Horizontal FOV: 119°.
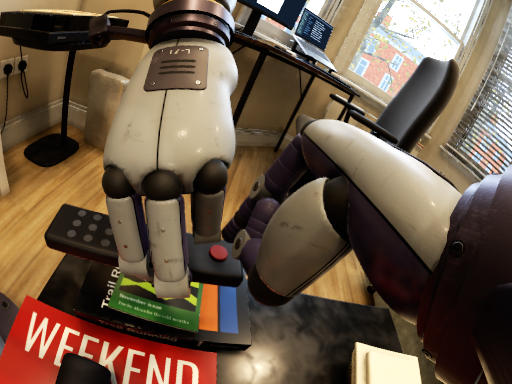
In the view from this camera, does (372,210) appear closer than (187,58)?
Yes

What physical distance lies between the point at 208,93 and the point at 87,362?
216 mm

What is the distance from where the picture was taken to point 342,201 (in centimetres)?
7.8

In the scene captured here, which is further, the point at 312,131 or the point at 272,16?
the point at 272,16

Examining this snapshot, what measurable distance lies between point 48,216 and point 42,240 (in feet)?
0.389

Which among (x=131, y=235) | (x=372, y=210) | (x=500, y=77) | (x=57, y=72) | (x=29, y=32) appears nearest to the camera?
(x=372, y=210)

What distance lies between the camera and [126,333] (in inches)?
8.28

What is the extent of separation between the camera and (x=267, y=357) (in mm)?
255

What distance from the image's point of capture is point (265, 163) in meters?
1.818

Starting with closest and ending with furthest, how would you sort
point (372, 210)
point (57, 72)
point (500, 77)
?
1. point (372, 210)
2. point (57, 72)
3. point (500, 77)

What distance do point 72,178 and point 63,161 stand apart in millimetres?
151

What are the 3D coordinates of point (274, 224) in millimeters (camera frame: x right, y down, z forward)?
(7, 12, 93)

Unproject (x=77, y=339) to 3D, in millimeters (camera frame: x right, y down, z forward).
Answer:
(-182, 150, 171)

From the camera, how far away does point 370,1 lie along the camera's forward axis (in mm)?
1433

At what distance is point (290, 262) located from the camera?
8.8 centimetres

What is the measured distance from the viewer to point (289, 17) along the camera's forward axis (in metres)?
1.086

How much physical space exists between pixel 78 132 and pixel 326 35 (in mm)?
1756

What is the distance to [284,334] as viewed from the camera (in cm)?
29.1

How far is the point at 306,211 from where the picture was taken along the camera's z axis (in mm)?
83

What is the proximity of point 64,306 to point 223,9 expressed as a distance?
320 mm

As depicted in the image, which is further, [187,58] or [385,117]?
[385,117]

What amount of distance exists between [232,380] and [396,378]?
0.211 m

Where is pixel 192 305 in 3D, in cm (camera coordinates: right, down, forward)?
(-7.2, 12.8, 25.1)
